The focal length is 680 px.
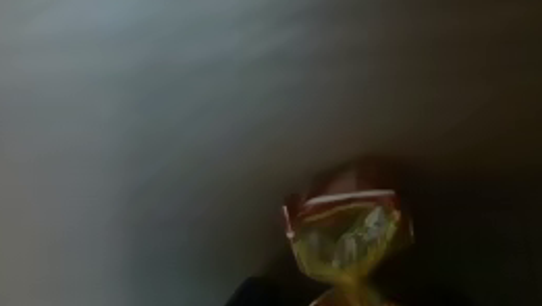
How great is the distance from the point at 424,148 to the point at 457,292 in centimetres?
2.1

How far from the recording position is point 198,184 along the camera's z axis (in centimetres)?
9.9

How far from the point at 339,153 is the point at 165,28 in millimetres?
29

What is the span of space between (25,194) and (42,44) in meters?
0.02

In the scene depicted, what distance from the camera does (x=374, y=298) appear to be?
0.09 meters

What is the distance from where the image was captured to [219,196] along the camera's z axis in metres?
0.10

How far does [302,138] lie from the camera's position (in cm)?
9.5

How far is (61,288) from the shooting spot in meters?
0.11

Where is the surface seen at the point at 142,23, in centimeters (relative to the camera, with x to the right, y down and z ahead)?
(-1.7, -1.7, 9.3)

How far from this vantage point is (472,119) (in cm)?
9.1

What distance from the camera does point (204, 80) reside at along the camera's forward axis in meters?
0.09

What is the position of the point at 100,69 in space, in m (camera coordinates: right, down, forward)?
(-0.023, -0.012, 0.096)

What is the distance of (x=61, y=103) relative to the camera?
9.8 centimetres
